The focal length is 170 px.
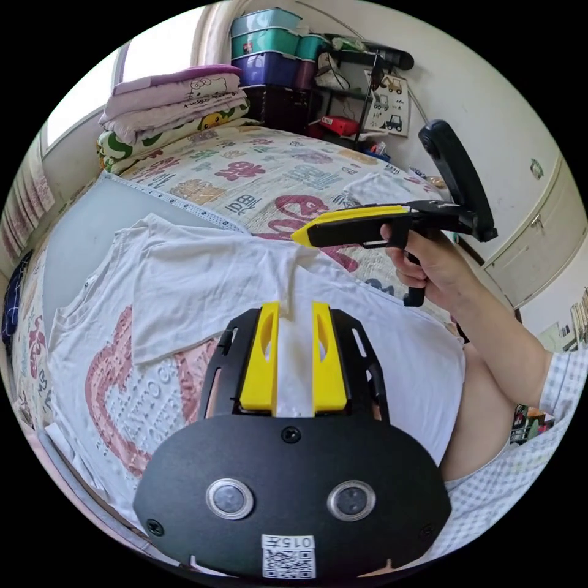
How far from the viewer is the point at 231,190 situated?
14.90 inches

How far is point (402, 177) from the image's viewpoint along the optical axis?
62.5 centimetres

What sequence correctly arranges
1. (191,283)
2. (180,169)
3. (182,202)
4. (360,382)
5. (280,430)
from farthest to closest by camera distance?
1. (180,169)
2. (182,202)
3. (191,283)
4. (360,382)
5. (280,430)

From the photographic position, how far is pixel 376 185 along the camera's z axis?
454 millimetres

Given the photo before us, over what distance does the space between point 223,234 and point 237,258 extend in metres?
0.068

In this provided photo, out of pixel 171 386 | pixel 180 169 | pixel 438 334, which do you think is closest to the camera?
pixel 171 386

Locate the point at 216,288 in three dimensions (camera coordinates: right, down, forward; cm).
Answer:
(-10.9, -1.5, 22.6)

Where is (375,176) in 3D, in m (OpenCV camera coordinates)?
(0.289, -0.442, 0.487)

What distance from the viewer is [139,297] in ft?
0.661

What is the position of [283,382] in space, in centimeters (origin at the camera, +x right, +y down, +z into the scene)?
(-1.3, 9.7, 18.7)

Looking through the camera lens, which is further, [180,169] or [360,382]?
[180,169]

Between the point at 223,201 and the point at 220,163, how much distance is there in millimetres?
272

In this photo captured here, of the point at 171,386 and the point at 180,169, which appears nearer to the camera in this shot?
the point at 171,386

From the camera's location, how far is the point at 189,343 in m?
0.185

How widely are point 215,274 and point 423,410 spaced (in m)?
0.386

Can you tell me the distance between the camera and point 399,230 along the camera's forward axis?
12.7cm

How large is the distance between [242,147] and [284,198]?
0.475 m

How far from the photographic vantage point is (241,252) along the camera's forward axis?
26.3 cm

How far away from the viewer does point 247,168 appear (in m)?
0.448

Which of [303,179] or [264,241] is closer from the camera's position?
[264,241]

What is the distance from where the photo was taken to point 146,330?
0.599 ft

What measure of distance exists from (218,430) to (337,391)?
0.160 ft

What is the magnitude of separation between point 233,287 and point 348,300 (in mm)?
171
